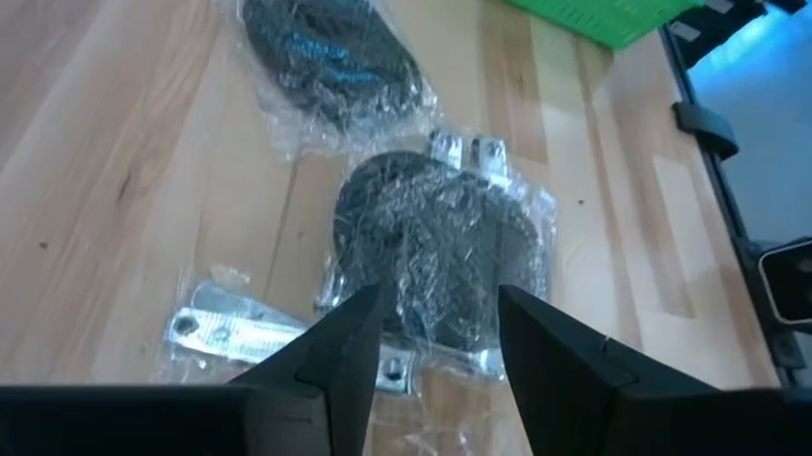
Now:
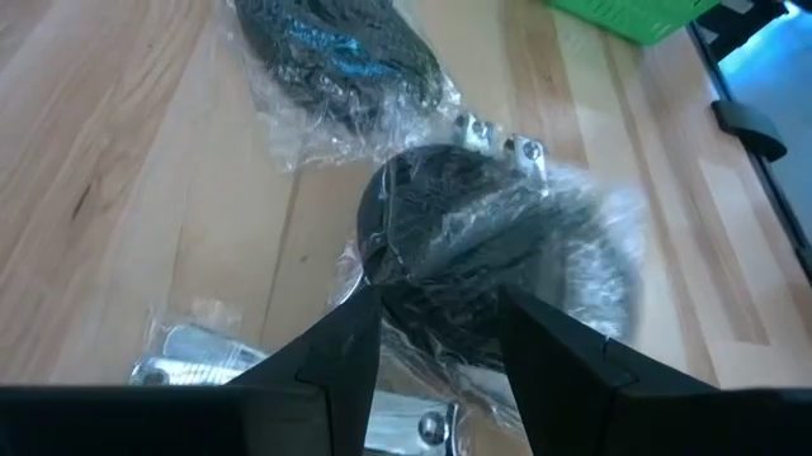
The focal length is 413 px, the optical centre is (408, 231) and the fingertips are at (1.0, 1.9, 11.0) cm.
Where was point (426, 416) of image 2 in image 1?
[390, 360]
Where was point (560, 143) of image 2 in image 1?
[524, 140]
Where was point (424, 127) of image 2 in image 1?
[402, 127]
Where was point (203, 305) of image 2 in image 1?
[220, 270]
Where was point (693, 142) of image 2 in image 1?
[650, 140]
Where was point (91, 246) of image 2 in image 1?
[133, 223]
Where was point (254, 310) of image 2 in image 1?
[259, 275]
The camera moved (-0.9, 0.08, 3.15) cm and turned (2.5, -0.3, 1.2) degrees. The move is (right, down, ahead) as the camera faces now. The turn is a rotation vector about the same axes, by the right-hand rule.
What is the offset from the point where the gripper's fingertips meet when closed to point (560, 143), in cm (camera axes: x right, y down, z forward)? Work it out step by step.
Match in image 1: (524, 140)
Lens distortion: small
With the camera's turn undone = (524, 140) rotated by (-2.5, 0.3, -1.2) degrees = (524, 156)
Parallax in x = 524 - 560 = -36 px
Pixels from centre = 524 - 408 = 116 px
Depth = (focal length × move right - pixels from centre × move ahead) / parallax = (413 × (-0.9) - 116 × 3.15) / (-36) = (-371.7 - 365.4) / (-36) = -737.1 / (-36) = 20.5 cm
Right of the camera = (x - centre x) × depth / focal length = (560 - 408) × 20.5 / 413 = 7.5 cm
Down from the camera = (y - centre y) × depth / focal length = (143 - 231) × 20.5 / 413 = -4.4 cm
Offset = (right, down, depth) - fingertips = (7.5, -4.4, 20.5) - (1.0, 1.9, 11.0) = (6.5, -6.3, 9.5) cm
Between the fingers? no
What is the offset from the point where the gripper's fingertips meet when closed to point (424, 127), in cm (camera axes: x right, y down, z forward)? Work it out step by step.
Match in image 1: (402, 127)
Lens distortion: small
With the camera's turn undone = (402, 127) rotated by (-2.5, 0.3, -1.2) degrees = (402, 146)
Parallax in x = 402 - 424 = -22 px
Pixels from centre = 402 - 408 = -6 px
Depth = (focal length × move right - pixels from centre × move ahead) / parallax = (413 × (-0.9) - (-6) × 3.15) / (-22) = (-371.7 - (-18.9)) / (-22) = -352.8 / (-22) = 16.0 cm
Right of the camera = (x - centre x) × depth / focal length = (424 - 408) × 16.0 / 413 = 0.6 cm
Down from the camera = (y - centre y) × depth / focal length = (127 - 231) × 16.0 / 413 = -4.0 cm
Offset = (right, down, depth) - fingertips = (0.6, -4.0, 16.0) - (1.0, 1.9, 11.0) = (-0.4, -5.9, 5.0) cm
Between the fingers? no
